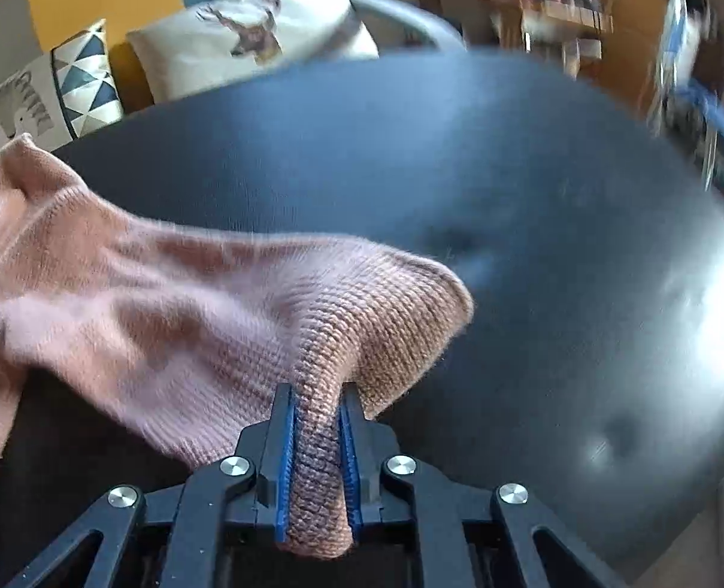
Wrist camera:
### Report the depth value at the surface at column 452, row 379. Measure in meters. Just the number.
0.144

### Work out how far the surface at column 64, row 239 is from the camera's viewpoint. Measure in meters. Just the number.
0.177

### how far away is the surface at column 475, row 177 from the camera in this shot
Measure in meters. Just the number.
0.218

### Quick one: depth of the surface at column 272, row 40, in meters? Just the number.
0.598

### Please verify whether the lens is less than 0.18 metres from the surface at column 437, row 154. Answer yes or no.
No.

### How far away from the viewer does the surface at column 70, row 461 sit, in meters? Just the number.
0.118

